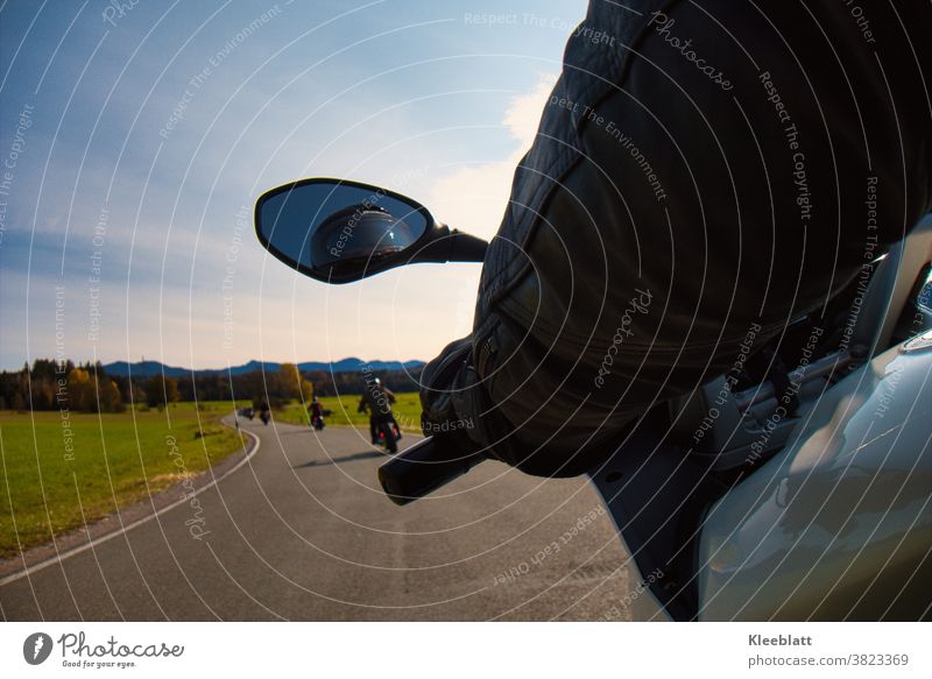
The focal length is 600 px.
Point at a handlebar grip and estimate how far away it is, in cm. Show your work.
Pixel: (423, 471)
Edges: (381, 483), (482, 455)
Size in pixels = sqrt((482 - 381)^2 + (483 - 455)^2) = 105 px
Actual size ≈ 7.4 cm
Depth = focal length * actual size / size in pixels = 600 * 7.4 / 105 = 42.3 cm
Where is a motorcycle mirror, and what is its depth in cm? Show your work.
Pixel: (353, 230)
Edges: (255, 218), (486, 246)
Size in pixels = sqrt((486 - 255)^2 + (246 - 218)^2) = 233 px
Actual size ≈ 19.0 cm
Depth = focal length * actual size / size in pixels = 600 * 19.0 / 233 = 48.9 cm
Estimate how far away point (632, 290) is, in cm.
24.3
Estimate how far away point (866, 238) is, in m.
0.228
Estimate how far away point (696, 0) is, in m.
0.212
